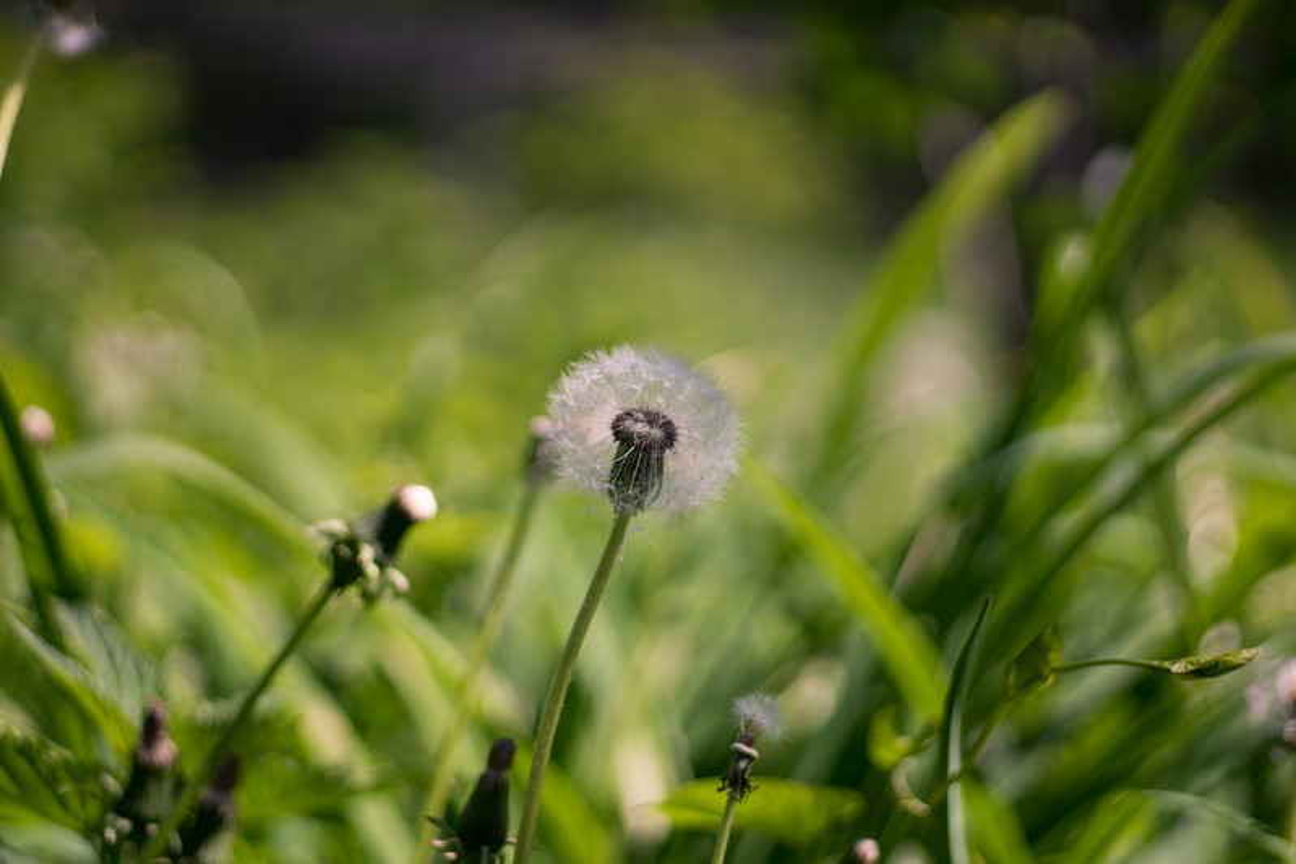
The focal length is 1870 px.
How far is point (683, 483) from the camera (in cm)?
37.9
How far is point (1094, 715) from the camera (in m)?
0.598
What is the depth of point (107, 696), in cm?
42.7
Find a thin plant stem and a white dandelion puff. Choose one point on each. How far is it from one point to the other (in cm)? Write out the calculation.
Thin plant stem: at (476, 665), depth ≈ 45.5 cm
White dandelion puff: at (643, 432), depth ≈ 37.0 cm
Offset across the image ≈ 7.0 cm
Depth offset = 45.5 − 37.0 = 8.5 cm
Total distance = √(offset across the image² + depth offset²) = √(7.0² + 8.5²) = 11.0 cm
